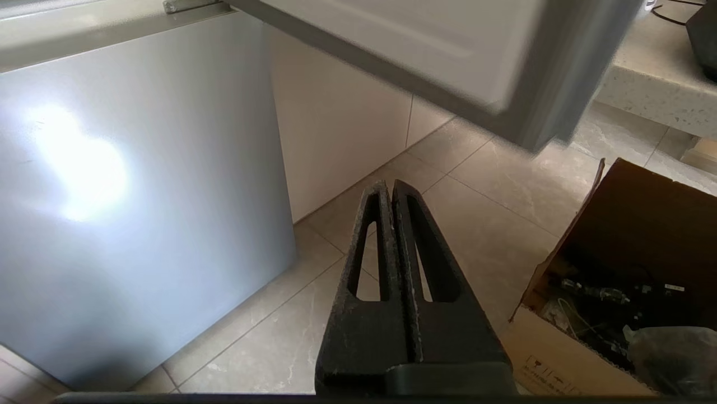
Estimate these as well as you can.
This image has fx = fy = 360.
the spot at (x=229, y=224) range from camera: 33.5 inches
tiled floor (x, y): (x=488, y=219)
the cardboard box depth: 28.0 inches
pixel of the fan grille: Not in the image
